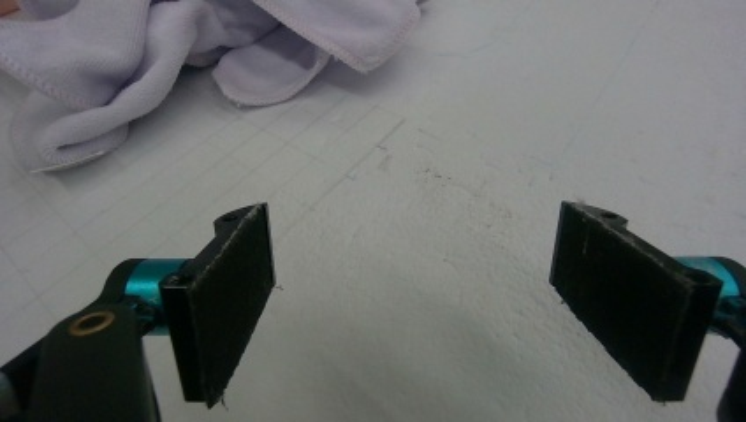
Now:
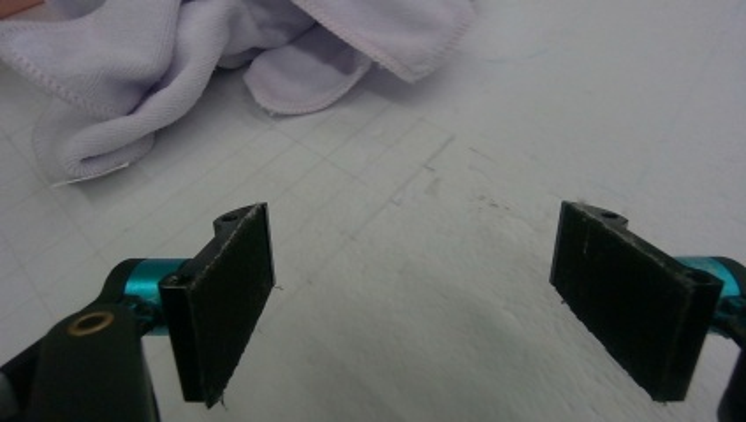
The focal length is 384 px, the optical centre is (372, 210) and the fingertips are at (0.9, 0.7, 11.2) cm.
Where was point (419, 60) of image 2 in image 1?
[370, 52]
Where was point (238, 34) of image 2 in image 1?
[205, 33]
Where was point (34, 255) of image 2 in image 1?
[13, 237]
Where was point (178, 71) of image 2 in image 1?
[149, 65]
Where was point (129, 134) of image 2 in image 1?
[104, 124]
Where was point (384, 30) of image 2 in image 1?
[337, 26]
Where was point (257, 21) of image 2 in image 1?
[223, 22]
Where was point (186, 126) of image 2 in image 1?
[159, 118]
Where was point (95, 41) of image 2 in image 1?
[70, 38]
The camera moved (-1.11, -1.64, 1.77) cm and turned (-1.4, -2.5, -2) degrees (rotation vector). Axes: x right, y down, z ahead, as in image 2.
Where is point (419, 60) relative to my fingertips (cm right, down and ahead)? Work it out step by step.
Same point in image 1: (370, 52)
Lens distortion: small
Without the rotation = (370, 52) rotated by (1.4, 2.5, 2) degrees = (393, 41)
Disparity in x = 393 - 419 = -26 px
Pixels from centre = 393 - 372 = 21 px
Depth = (focal length * move right - pixels from centre * move ahead) / disparity = (384 * (-1.11) - 21 * 1.77) / (-26) = (-426.24 - 37.17) / (-26) = -463.41 / (-26) = 17.8 cm
Right of the camera = (x - centre x) * depth / focal length = (419 - 372) * 17.8 / 384 = 2.2 cm
Down from the camera = (y - centre y) * depth / focal length = (60 - 210) * 17.8 / 384 = -7.0 cm
From the fingertips = (right, down, depth) - fingertips = (2.2, -7.0, 17.8) - (0.9, 0.7, 11.2) = (1.3, -7.7, 6.6) cm
Would closing now pinch that exact spot? no
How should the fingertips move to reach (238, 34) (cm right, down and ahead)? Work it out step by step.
Same point in image 1: (205, 33)
Lens distortion: small
Without the rotation = (205, 33) rotated by (1.4, 2.5, 2) degrees = (229, 19)
Disparity in y = 19 - 34 = -15 px
Pixels from centre = 19 - 210 = -191 px
Depth = (focal length * move down - pixels from centre * move ahead) / disparity = (384 * (-1.64) - (-191) * 1.77) / (-15) = (-629.76 - (-338.07)) / (-15) = -291.69 / (-15) = 19.4 cm
Right of the camera = (x - centre x) * depth / focal length = (238 - 372) * 19.4 / 384 = -6.8 cm
Down from the camera = (y - centre y) * depth / focal length = (34 - 210) * 19.4 / 384 = -8.9 cm
From the fingertips = (right, down, depth) - fingertips = (-6.8, -8.9, 19.4) - (0.9, 0.7, 11.2) = (-7.7, -9.6, 8.2) cm
Would closing now pinch that exact spot? no
